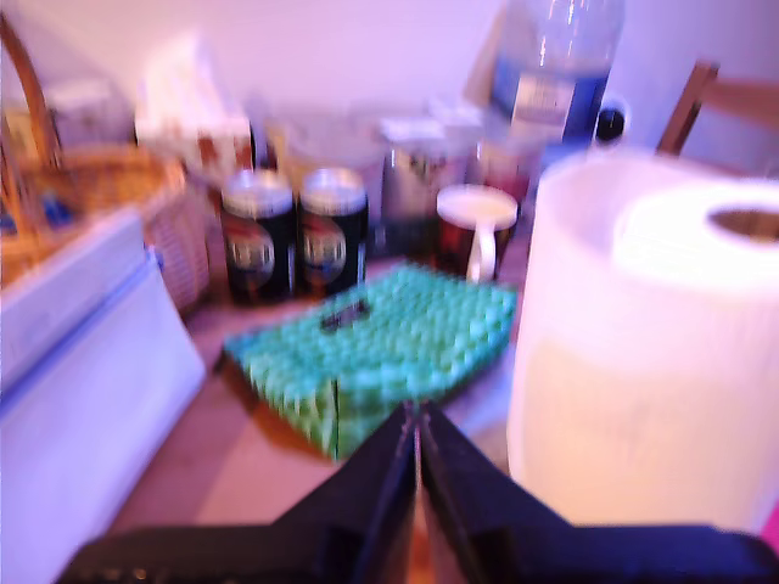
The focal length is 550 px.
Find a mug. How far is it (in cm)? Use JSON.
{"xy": [477, 215], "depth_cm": 54.4}
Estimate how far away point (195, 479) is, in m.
0.356
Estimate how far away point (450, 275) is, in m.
0.570
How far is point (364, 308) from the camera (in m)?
0.498
